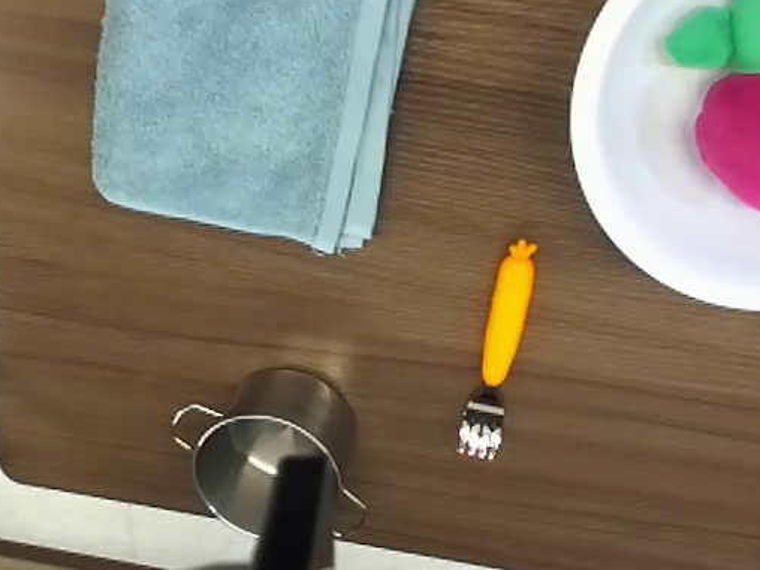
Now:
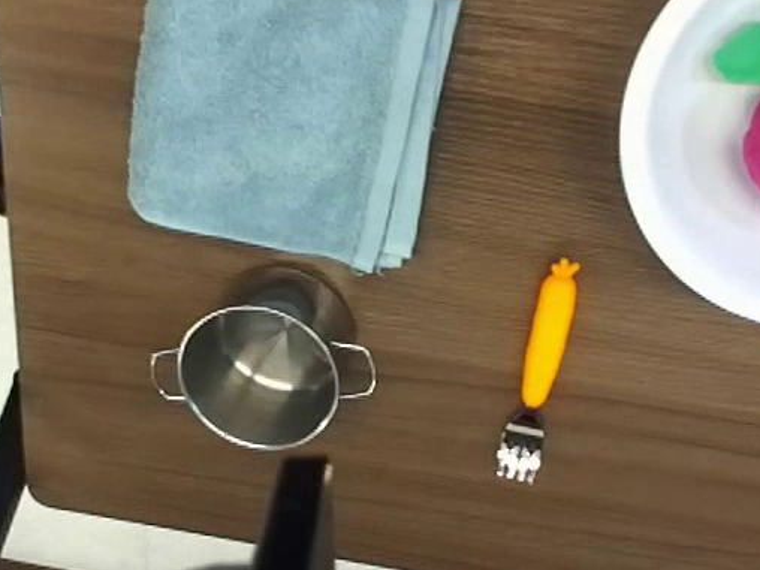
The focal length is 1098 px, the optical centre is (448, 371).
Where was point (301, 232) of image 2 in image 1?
[262, 214]
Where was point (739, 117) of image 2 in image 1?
[691, 100]
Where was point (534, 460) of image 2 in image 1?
[495, 437]
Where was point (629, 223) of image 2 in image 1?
[581, 205]
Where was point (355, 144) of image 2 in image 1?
[315, 126]
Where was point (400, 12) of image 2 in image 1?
out of view
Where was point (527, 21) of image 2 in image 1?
[483, 5]
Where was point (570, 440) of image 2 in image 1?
[530, 418]
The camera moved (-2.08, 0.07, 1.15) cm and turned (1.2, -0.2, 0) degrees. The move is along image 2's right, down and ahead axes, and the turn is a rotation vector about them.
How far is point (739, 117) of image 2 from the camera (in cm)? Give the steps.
Same point in image 1: (691, 100)
Lens distortion: small
Without the rotation = (691, 100) rotated by (-1.2, 0.2, 0) degrees = (694, 124)
Shift in x = 694 - 739 = -45 px
Pixels from centre = 694 - 448 = 246 px
Depth = (focal length * move right - pixels from centre * move ahead) / shift = (1098 * (-2.08) - 246 * 1.15) / (-45) = (-2283.84 - 282.9) / (-45) = -2566.74 / (-45) = 57.0 cm
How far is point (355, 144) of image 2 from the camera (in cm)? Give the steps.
Same point in image 1: (315, 126)
Lens distortion: small
Without the rotation = (315, 126) rotated by (-1.2, 0.2, 0) degrees = (319, 150)
Shift in x = 319 - 355 = -36 px
Pixels from centre = 319 - 448 = -129 px
Depth = (focal length * move right - pixels from centre * move ahead) / shift = (1098 * (-2.08) - (-129) * 1.15) / (-36) = (-2283.84 - (-148.35)) / (-36) = -2135.49 / (-36) = 59.3 cm
